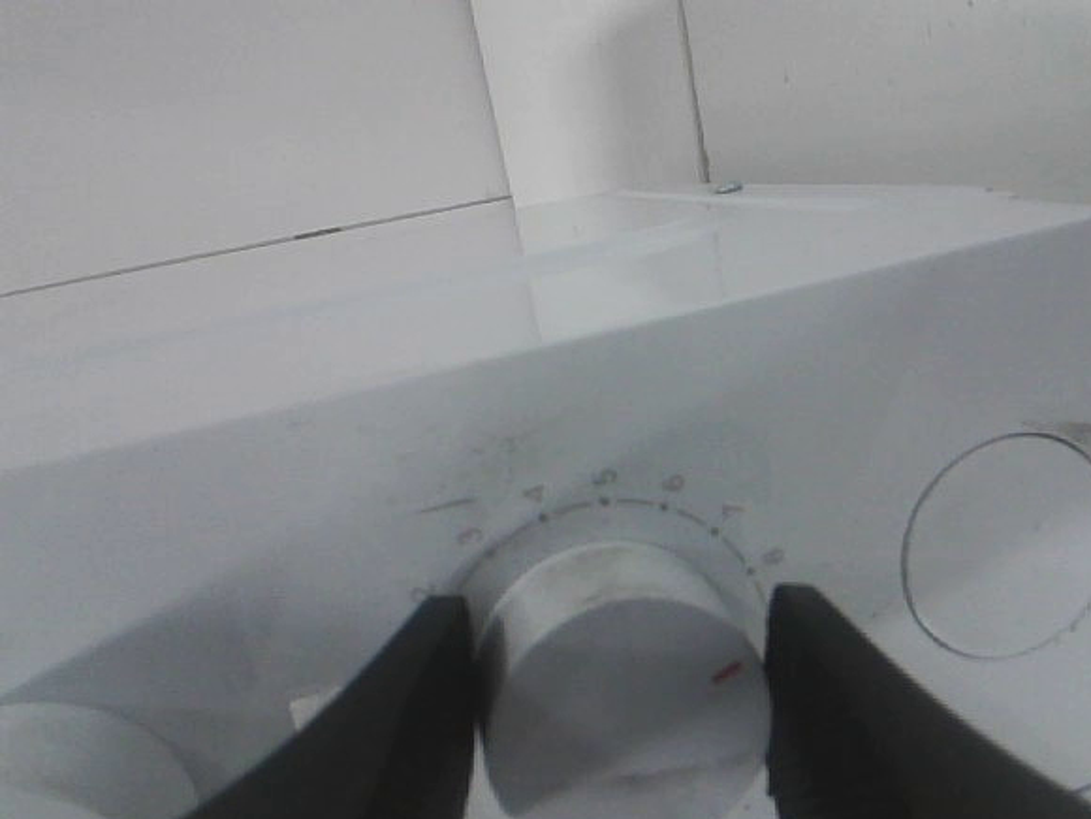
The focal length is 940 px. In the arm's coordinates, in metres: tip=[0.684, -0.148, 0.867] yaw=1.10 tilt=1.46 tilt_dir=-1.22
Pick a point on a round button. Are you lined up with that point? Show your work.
Round button: at (1007, 545)
Where the gripper would land if it went straight down: (604, 663)
Gap right in the picture ~ -0.008 m, ignoring height (the point only appears right of the landing spot because of the viewpoint)
Gap up in the picture ~ -0.009 m, ignoring height (the point only appears above the landing spot because of the viewpoint)
Picture right, in the arm's axes = (cos(yaw), sin(yaw)) = (cos(1.10), sin(1.10)) = (0.454, 0.891)
Picture up, in the arm's axes = (-sin(yaw), cos(yaw)) = (-0.891, 0.454)
Move = gap right * picture right + gap up * picture up = -0.008 * (0.454, 0.891) + (-0.009) * (-0.891, 0.454) = (0.004, -0.011) m
Target = tip + move = (0.684, -0.148) + (0.004, -0.011) = (0.688, -0.159) m
Distance to move = sqrt(0.004**2 + (-0.011)**2) = 0.012 m
Lined up (within 0.02 m)? 0.012 < 0.02, so yes
